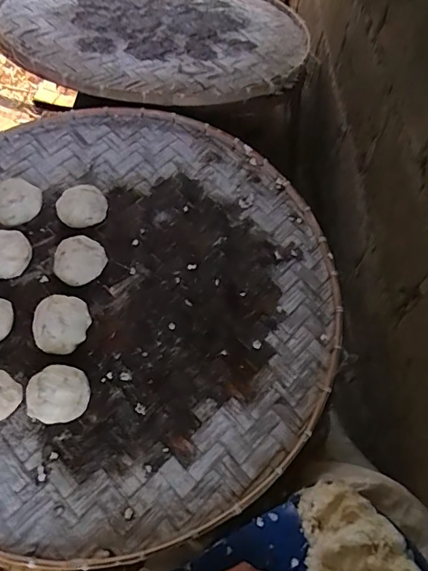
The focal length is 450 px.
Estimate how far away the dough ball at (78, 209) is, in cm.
74.8
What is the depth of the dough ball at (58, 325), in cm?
64.4
